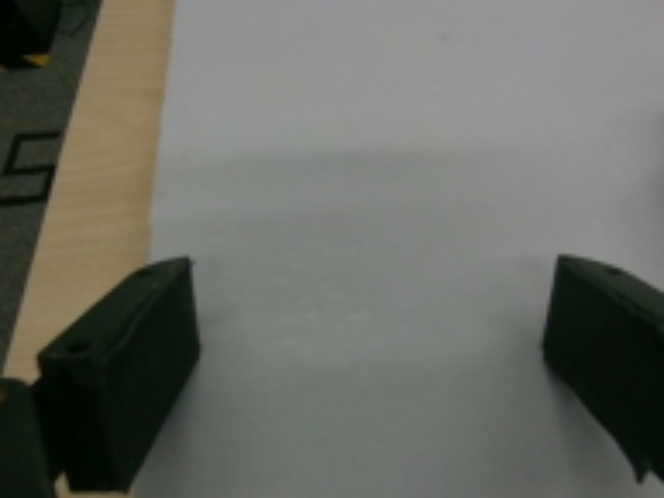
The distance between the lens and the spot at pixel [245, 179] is 12.8 centimetres.
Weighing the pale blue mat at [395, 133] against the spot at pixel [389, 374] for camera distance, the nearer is the spot at pixel [389, 374].
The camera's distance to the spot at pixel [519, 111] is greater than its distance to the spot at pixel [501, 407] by 4.2 centimetres.
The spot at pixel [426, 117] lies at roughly 13.7 centimetres from the camera.
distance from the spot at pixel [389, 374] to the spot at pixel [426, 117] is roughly 7.9 centimetres
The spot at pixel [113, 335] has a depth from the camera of 6.4 centimetres.
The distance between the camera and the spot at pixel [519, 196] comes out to 12.2 centimetres.
